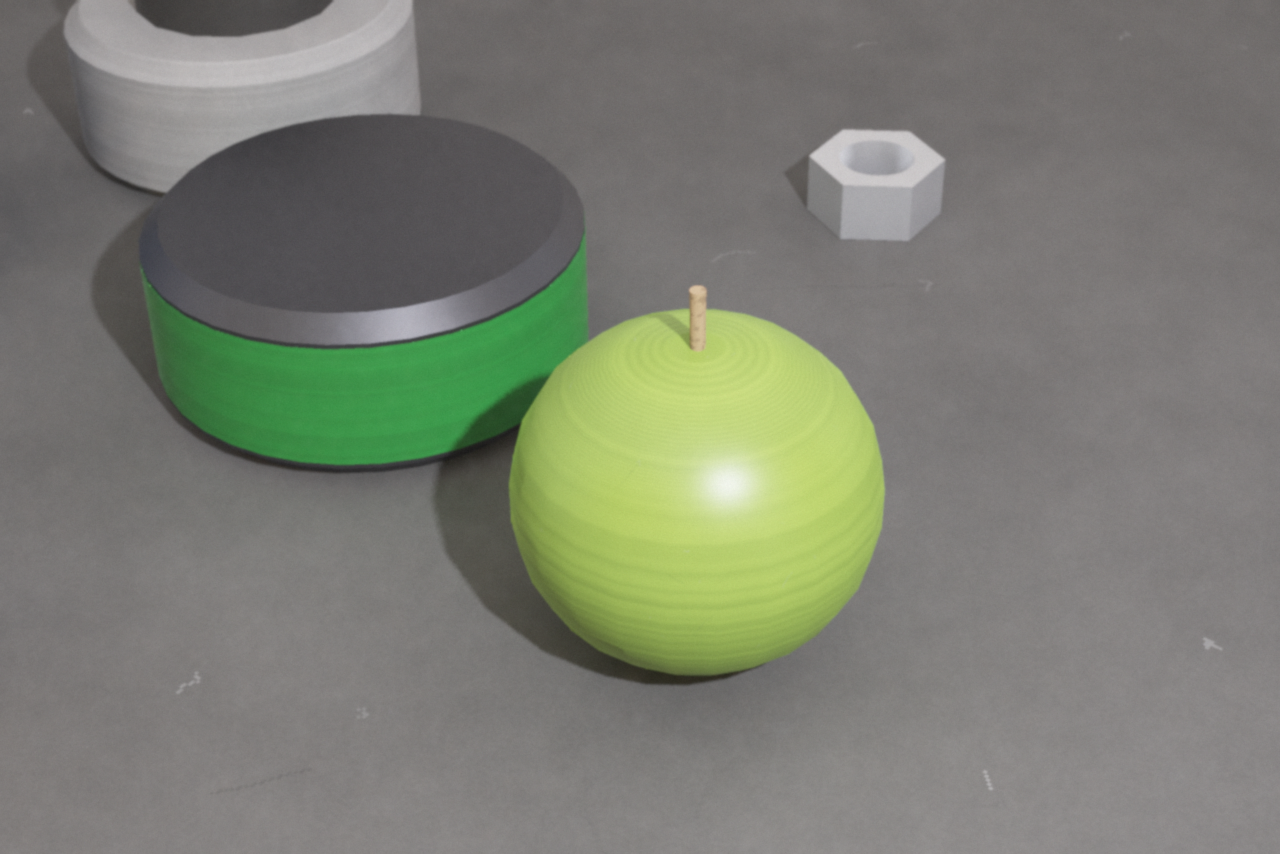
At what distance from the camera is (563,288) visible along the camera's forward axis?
381 millimetres

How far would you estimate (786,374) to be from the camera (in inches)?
12.25

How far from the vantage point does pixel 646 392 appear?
0.306 metres

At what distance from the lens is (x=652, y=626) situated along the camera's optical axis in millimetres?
308

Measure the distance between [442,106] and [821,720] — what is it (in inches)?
9.07

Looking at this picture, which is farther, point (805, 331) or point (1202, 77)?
point (1202, 77)

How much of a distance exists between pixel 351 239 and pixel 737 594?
0.119 m

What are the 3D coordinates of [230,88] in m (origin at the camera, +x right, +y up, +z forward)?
(-0.088, 0.073, 0.443)

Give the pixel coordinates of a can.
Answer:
[365, 290]

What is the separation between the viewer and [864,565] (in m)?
0.319

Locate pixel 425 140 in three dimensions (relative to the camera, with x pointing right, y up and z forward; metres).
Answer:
(-0.043, 0.058, 0.413)

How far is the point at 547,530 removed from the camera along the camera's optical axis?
31.1 centimetres

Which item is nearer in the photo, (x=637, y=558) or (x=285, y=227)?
(x=637, y=558)

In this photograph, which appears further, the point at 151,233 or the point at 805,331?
the point at 805,331

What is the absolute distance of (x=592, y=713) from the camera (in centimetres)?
32.7

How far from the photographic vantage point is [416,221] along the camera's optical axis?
38.6 centimetres

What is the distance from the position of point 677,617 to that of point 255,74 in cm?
19.5

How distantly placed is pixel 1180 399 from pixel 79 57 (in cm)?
24.9
